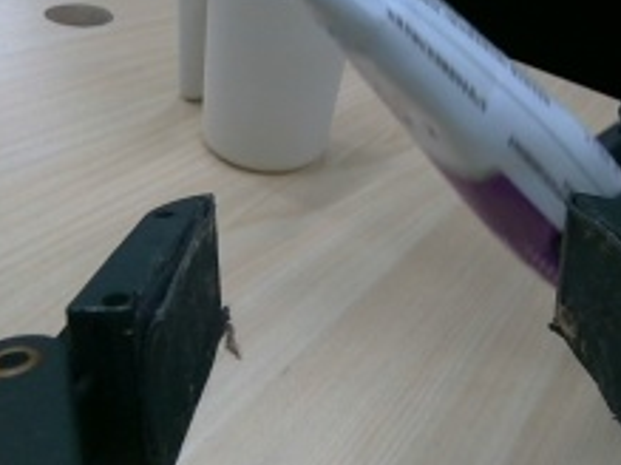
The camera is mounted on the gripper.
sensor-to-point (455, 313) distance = 0.26 metres
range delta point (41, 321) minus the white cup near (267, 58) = -0.05 metres
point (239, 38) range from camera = 0.28 metres
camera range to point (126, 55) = 0.42 metres
